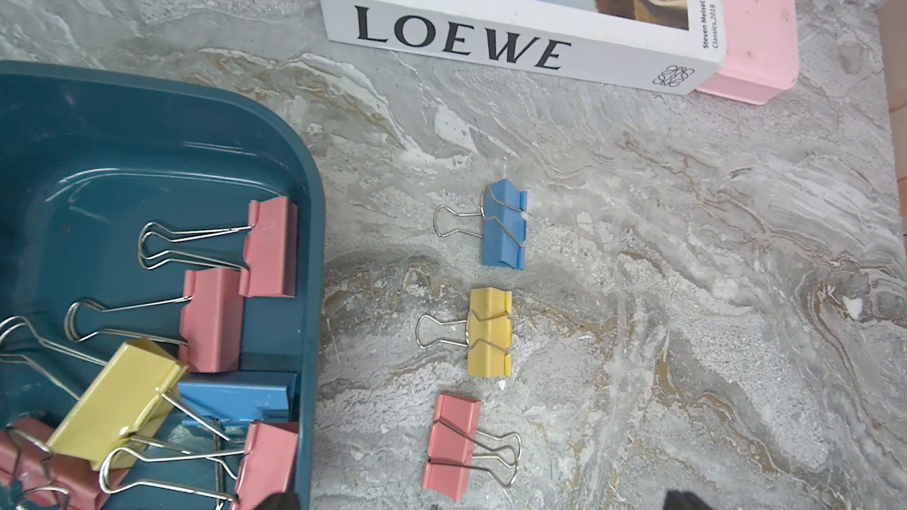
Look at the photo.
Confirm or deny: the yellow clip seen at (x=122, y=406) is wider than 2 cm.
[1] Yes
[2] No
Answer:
1
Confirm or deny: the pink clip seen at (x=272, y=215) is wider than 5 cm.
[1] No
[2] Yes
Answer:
1
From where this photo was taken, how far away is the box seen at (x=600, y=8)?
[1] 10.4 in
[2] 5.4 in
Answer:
1
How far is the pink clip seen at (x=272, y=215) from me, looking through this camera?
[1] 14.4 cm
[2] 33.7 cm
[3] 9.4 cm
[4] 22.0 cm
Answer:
4
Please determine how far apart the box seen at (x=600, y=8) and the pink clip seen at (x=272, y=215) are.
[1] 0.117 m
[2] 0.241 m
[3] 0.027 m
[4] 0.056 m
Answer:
2
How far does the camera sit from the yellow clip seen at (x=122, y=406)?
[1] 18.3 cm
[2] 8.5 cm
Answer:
1
